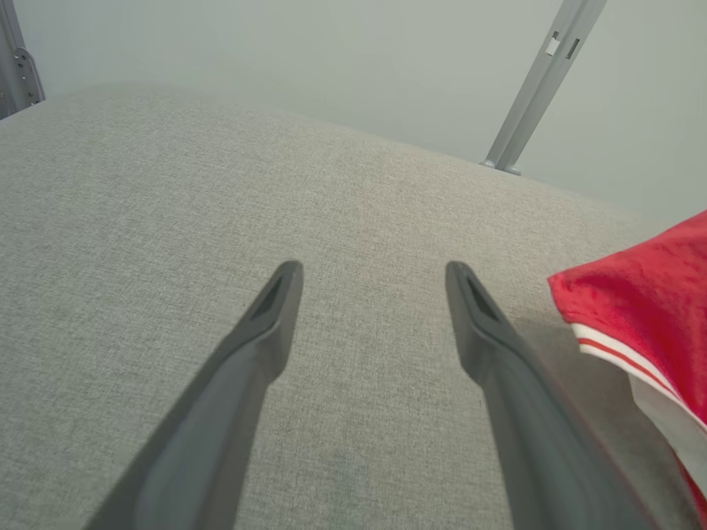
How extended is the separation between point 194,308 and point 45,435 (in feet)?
0.26

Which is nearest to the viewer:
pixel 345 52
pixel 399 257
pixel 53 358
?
pixel 53 358

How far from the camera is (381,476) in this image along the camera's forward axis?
0.16m

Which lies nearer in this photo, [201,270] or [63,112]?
[201,270]

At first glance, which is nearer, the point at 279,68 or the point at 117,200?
the point at 117,200

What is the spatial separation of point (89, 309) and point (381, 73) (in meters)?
0.61

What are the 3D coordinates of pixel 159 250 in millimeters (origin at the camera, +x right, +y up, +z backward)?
(-116, 9, -218)

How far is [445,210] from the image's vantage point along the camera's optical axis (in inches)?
12.18

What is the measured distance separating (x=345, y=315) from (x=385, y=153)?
21.4 cm

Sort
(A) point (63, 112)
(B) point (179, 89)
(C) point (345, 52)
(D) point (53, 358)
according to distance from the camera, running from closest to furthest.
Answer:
(D) point (53, 358) < (A) point (63, 112) < (B) point (179, 89) < (C) point (345, 52)

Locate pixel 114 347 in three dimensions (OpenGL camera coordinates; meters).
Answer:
(-0.115, -0.040, -0.174)

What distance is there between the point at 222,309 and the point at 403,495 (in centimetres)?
12.8

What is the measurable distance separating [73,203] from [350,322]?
0.20 meters

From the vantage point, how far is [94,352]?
171 millimetres

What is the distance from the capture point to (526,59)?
600mm

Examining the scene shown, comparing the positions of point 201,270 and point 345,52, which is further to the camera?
point 345,52

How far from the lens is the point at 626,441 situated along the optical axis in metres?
0.19

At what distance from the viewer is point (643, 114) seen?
0.63m

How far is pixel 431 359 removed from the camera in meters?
0.20

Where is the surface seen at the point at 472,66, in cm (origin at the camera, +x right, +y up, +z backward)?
(21.1, 35.2, -61.8)

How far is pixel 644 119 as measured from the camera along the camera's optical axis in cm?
64.0

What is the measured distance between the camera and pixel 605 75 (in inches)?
23.58

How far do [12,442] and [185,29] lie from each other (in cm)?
68.7
